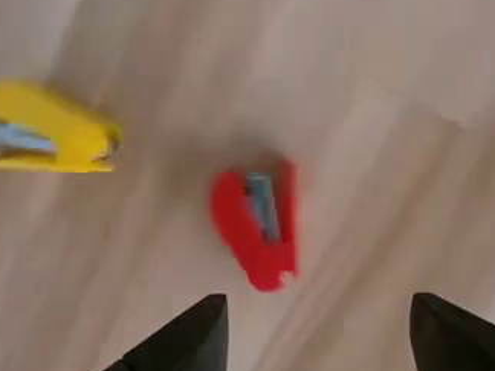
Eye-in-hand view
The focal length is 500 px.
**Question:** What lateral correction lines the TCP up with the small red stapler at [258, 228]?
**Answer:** Left 1.6 cm.

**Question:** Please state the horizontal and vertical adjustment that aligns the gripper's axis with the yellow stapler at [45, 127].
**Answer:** Left 7.4 cm, up 3.4 cm.

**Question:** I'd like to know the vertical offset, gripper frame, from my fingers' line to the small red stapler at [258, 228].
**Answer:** Up 0.5 cm.

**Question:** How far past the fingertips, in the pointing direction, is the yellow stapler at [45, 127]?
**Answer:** 4.1 cm.

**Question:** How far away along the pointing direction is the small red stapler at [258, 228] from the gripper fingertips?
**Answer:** 4.1 cm.

